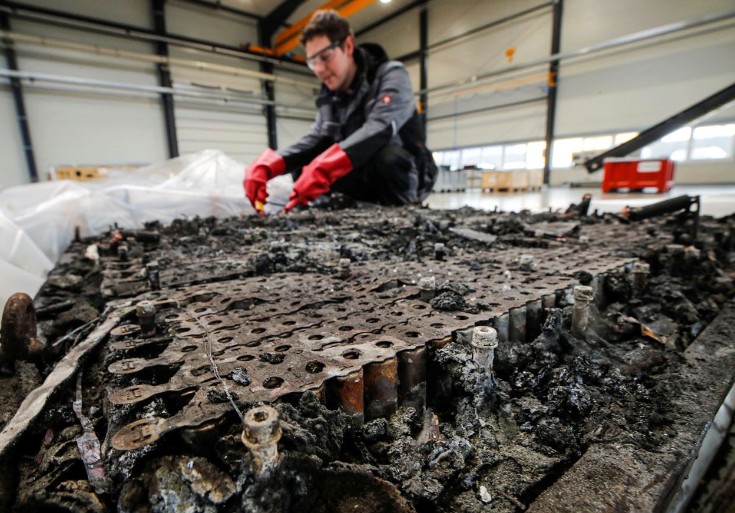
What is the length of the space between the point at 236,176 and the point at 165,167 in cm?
82

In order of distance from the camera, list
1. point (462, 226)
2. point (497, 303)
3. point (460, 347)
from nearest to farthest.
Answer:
1. point (460, 347)
2. point (497, 303)
3. point (462, 226)

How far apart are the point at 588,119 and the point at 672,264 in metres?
10.1

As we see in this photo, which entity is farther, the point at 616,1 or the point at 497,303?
the point at 616,1

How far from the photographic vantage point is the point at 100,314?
1.41 m

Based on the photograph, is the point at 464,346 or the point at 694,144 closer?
the point at 464,346

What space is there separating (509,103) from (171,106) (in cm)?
991

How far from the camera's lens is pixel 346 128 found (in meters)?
4.45

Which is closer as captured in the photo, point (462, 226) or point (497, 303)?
point (497, 303)

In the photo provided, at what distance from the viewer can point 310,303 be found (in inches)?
44.9

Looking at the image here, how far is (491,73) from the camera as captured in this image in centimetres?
1075

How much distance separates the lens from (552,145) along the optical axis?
1069 cm

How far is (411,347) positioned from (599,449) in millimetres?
391

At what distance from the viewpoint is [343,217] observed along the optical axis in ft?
11.2

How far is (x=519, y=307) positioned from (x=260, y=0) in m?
13.3

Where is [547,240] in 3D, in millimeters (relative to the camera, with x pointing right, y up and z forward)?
(1027, 90, 2099)

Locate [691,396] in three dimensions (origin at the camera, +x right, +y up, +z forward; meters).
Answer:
(0.73, -0.32, 0.83)

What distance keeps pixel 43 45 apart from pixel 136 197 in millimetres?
8359

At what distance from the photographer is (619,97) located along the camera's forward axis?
9.42 m

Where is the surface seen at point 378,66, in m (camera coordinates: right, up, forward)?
(0.13, 2.26, 4.39)

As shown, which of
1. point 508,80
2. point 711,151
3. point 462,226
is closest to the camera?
point 462,226

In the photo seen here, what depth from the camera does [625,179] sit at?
717cm

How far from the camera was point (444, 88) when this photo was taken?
12.0 m
